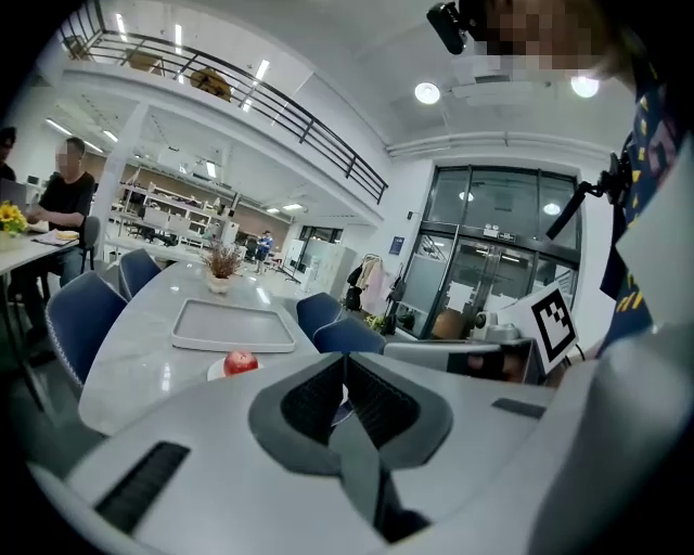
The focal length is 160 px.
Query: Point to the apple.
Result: (242,360)
